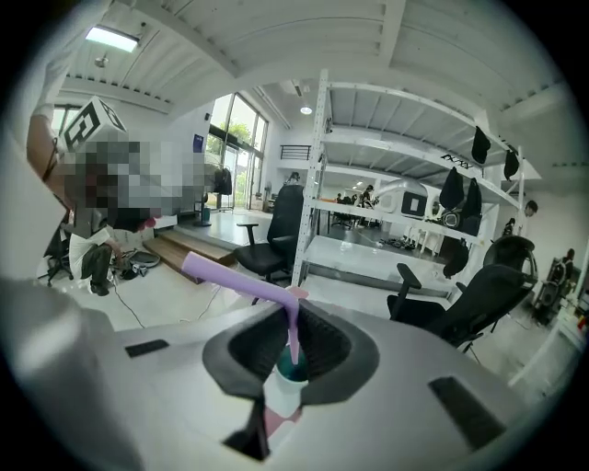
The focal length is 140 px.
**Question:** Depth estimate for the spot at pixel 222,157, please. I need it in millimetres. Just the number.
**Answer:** 3756

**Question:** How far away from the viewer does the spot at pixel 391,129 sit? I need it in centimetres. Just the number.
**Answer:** 95

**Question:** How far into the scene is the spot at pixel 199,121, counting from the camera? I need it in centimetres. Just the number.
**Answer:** 235

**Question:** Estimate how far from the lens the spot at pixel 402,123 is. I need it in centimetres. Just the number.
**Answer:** 81

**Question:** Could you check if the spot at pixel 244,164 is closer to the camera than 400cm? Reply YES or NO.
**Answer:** NO

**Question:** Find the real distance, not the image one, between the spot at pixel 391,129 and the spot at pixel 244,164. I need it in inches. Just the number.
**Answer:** 199

